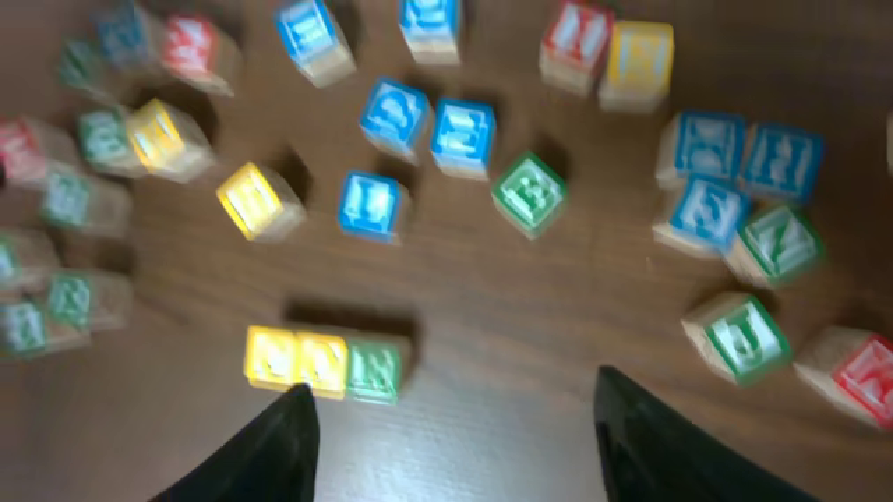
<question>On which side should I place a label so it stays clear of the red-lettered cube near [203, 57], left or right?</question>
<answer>right</answer>
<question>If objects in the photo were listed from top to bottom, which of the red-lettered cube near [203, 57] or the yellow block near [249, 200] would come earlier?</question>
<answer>the red-lettered cube</answer>
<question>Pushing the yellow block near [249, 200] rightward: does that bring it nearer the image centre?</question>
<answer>yes</answer>
